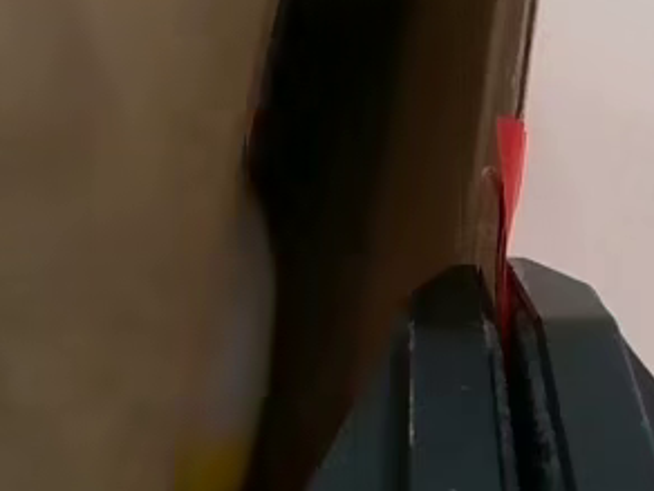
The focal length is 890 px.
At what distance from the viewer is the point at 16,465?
106 mm

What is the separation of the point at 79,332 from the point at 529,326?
0.190 ft

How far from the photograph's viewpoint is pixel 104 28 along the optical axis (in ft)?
0.38

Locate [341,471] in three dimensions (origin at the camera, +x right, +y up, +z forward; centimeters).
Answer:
(0.1, -1.6, 6.3)

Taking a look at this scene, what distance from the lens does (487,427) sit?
0.06m

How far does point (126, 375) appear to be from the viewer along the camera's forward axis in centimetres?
10.8

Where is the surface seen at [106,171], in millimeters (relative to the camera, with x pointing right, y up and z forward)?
(-27, 9, 112)

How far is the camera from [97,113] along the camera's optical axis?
114 mm

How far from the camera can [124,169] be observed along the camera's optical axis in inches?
4.44

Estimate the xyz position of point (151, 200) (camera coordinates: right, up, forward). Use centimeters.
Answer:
(-2.1, 0.6, 11.2)

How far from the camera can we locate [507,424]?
0.210 ft

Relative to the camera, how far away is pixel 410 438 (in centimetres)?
6.3

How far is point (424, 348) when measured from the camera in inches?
2.77
